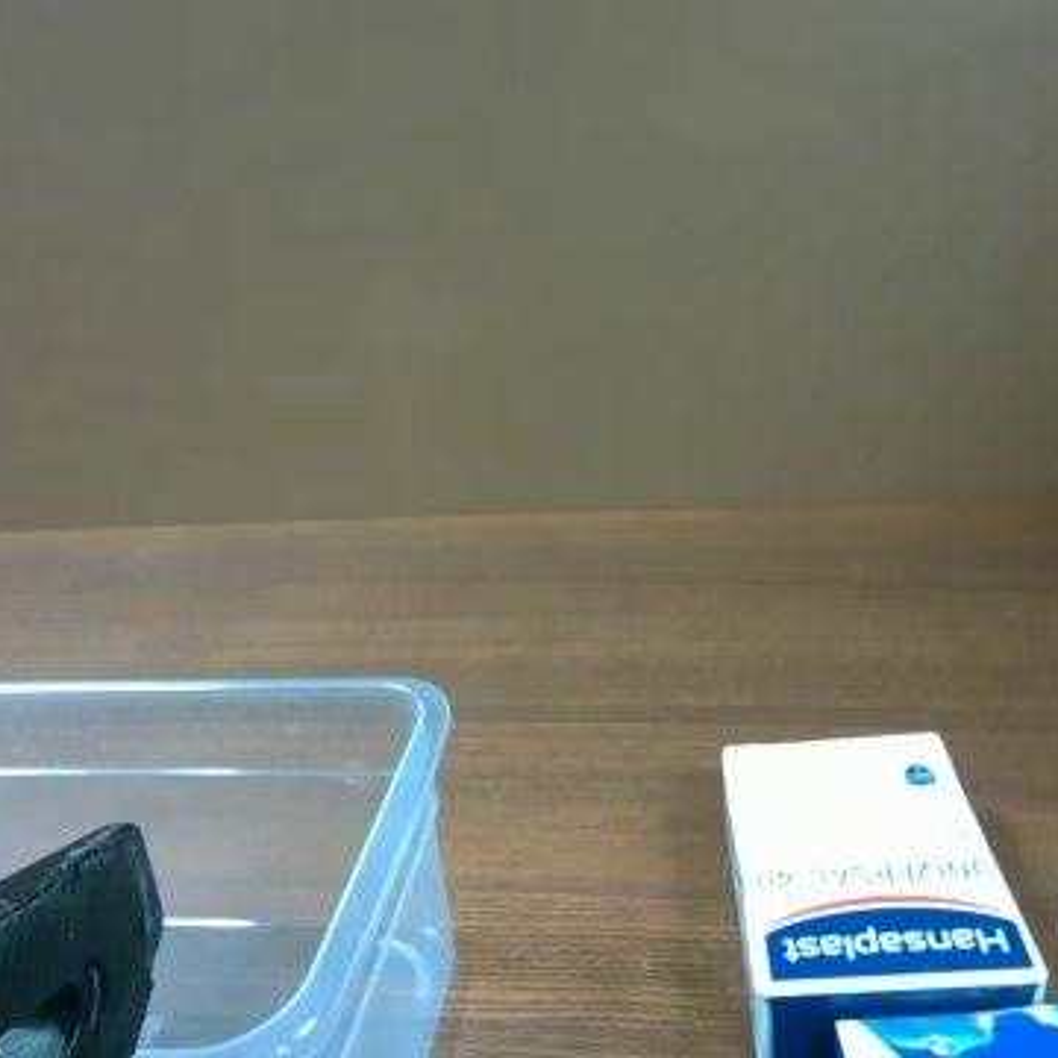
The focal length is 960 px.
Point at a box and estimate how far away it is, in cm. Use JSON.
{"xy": [877, 912], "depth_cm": 27.9}
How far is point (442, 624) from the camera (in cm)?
51.9
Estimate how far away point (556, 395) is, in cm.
60.8
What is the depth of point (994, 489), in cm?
62.3
